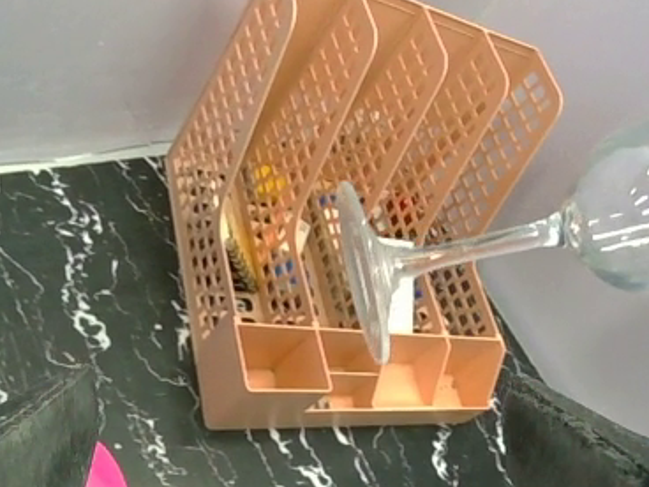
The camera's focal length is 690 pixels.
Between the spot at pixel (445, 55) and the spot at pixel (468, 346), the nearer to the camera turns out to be the spot at pixel (445, 55).
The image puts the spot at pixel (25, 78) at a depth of 61.9cm.
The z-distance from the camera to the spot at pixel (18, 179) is 66.0cm.
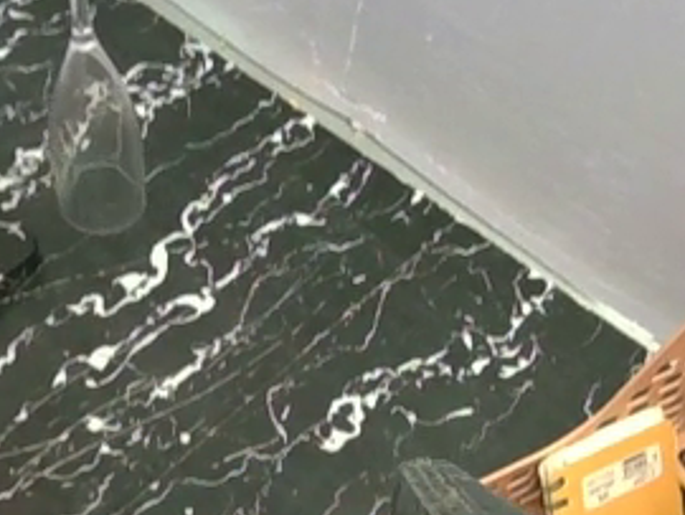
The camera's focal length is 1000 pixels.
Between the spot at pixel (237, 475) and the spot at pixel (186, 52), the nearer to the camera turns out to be the spot at pixel (237, 475).
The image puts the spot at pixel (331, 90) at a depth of 78.0cm.
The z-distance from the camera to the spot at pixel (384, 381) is 63.5cm.
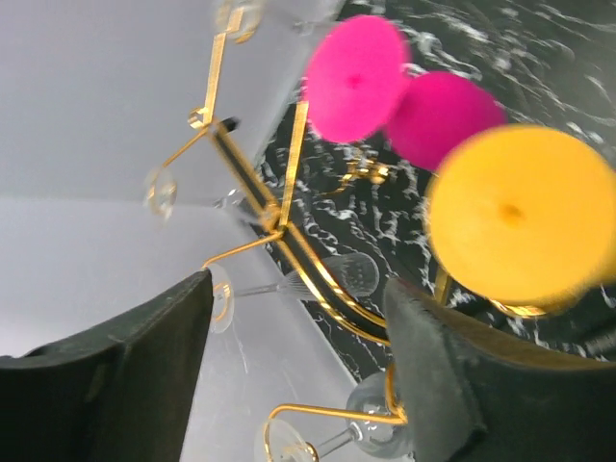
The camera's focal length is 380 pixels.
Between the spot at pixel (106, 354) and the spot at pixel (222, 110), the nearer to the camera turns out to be the spot at pixel (106, 354).
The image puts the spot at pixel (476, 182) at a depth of 16.7cm.
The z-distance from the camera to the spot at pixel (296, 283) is 39.1cm.
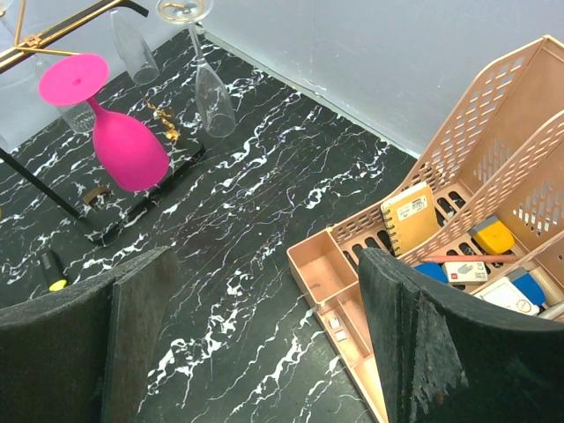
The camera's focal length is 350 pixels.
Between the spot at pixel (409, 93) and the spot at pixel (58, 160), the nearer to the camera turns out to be the spot at pixel (409, 93).
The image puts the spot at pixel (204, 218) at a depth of 59.9cm.
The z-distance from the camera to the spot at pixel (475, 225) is 52.3cm.
